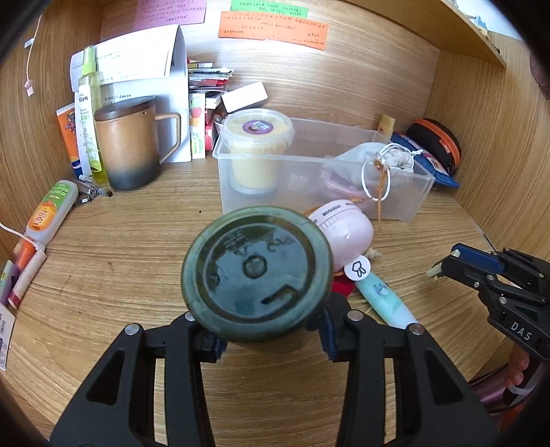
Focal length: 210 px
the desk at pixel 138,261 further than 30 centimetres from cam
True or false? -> false
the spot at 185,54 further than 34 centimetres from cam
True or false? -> false
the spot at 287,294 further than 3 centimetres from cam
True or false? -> true
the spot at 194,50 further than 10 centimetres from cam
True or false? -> true
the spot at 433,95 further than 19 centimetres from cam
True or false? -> true
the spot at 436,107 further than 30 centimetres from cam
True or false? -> true
